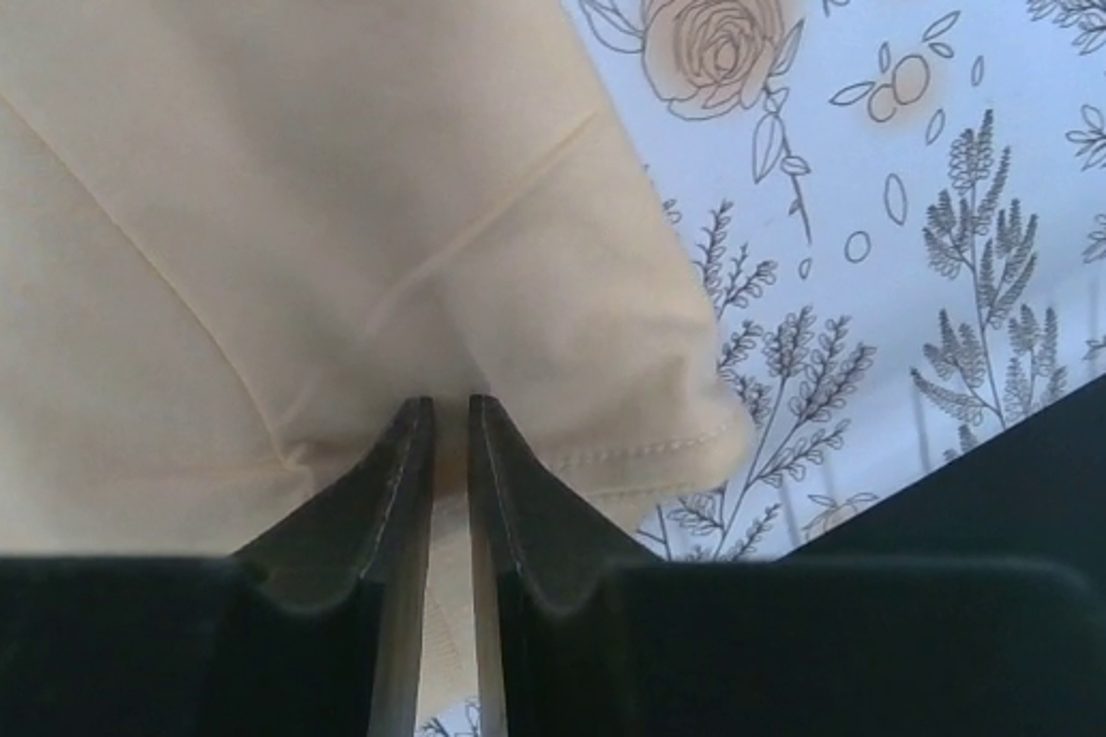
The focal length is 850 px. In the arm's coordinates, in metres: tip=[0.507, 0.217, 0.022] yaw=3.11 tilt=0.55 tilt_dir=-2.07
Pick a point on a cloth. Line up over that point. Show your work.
Cloth: pixel (196, 136)
Spot straight below the gripper: (449, 413)
Error right in the image ≈ -0.038 m
Error up in the image ≈ 0.051 m
Image right, in the arm's axes = (cos(yaw), sin(yaw)) = (cos(3.11), sin(3.11)) = (-1.000, 0.032)
Image up, in the arm's axes = (-sin(yaw), cos(yaw)) = (-0.032, -1.000)
Move = error right · image right + error up · image up = -0.038 · (-1.000, 0.032) + 0.051 · (-0.032, -1.000) = (0.036, -0.052) m
New position = tip + move = (0.507, 0.217) + (0.036, -0.052) = (0.543, 0.165) m
Distance to move = √(0.036² + (-0.052)²) = 0.063 m
Lined up before the move (within 0.02 m)? 0.063 ≥ 0.02, so no
